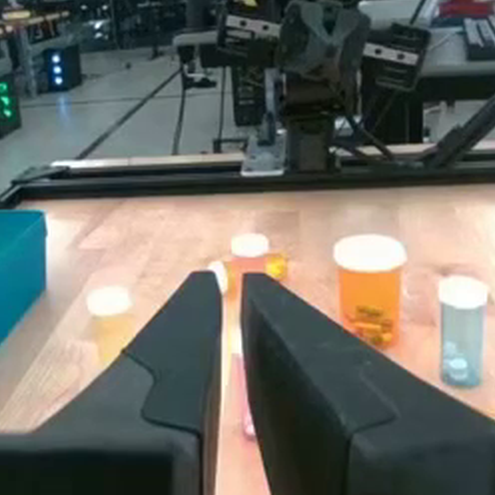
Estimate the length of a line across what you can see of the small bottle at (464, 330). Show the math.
Real span ≈ 6.5 cm
Edges: (464, 278), (464, 386)
Span in pixels = 386 - 278 = 108 px
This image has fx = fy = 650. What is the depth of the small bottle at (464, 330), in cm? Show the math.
Distance from the camera = focal length · real span / span in pixels = 650 · 6.5 / 108 = 39.1 cm
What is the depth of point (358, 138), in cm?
77.6
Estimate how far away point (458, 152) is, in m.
0.707
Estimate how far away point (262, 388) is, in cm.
8.9
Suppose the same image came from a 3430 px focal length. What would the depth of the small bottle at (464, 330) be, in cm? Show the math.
Distance from the camera = focal length · real span / span in pixels = 3430 · 6.5 / 108 = 206.4 cm
